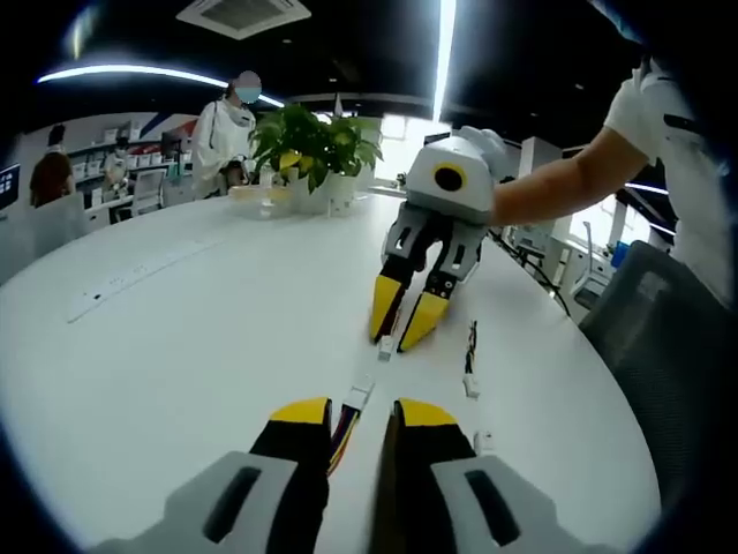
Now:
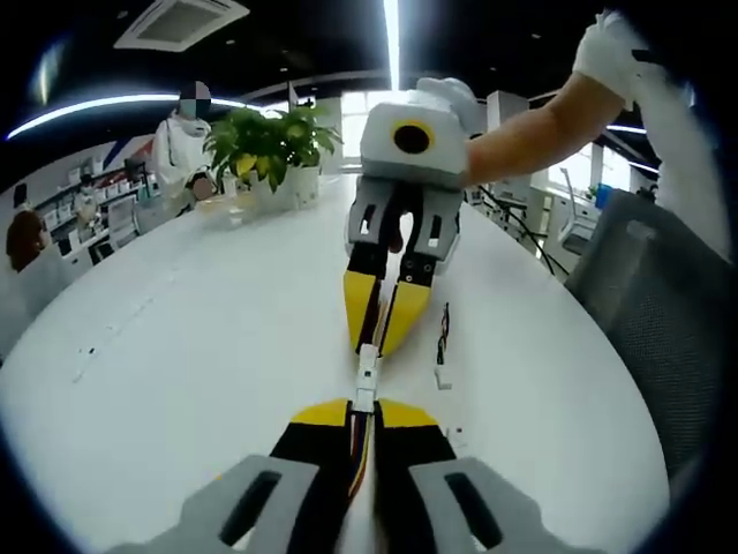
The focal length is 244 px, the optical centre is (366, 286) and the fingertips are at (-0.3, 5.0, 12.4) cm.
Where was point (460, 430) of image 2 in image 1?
[489, 435]
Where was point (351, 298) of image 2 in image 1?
[378, 296]
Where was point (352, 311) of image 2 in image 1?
[377, 307]
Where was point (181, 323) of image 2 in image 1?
[199, 292]
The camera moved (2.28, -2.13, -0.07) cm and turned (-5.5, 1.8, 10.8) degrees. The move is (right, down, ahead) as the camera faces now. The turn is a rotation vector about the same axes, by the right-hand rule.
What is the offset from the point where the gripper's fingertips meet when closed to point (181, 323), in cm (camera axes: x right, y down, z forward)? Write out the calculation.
In image 1: (199, 292)
Lens distortion: too large to triangulate
Depth ≈ 20.6 cm
Right of the camera ≈ -19.9 cm
Down from the camera ≈ 4.0 cm
Offset = (right, down, depth) - fingertips = (-19.9, 4.0, 20.6) - (-0.3, 5.0, 12.4) = (-19.6, -1.0, 8.2) cm
Is that point where the fingertips would close? no
